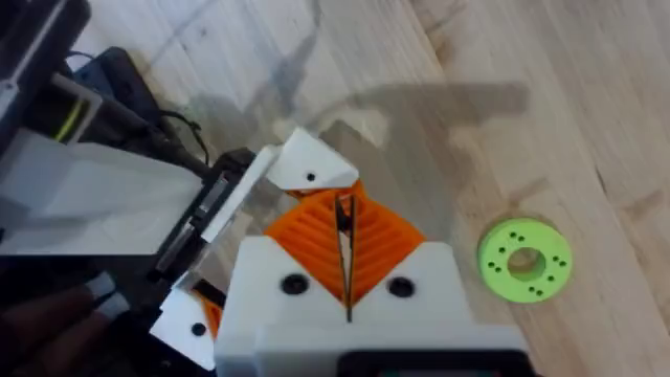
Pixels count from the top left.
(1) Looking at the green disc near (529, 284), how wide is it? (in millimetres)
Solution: 90 millimetres
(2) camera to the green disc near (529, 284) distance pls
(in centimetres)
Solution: 39.2 centimetres
